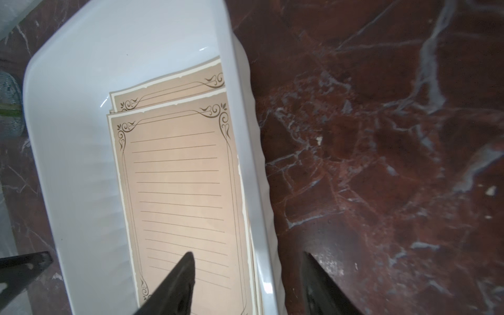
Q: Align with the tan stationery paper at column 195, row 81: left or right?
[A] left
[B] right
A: A
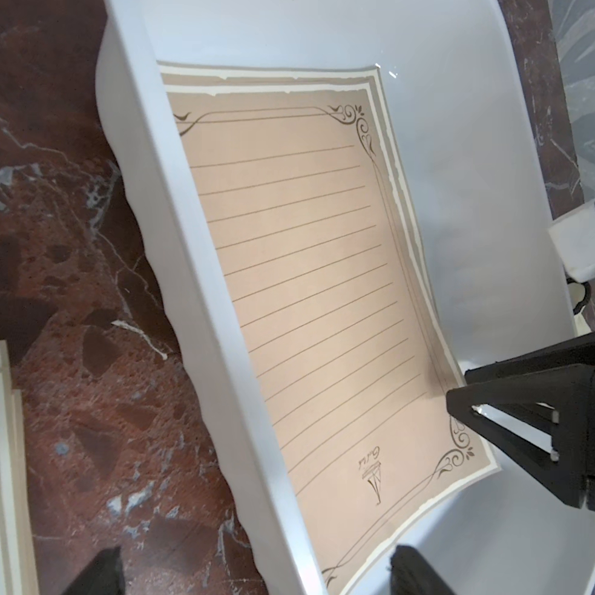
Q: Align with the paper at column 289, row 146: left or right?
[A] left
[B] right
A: B
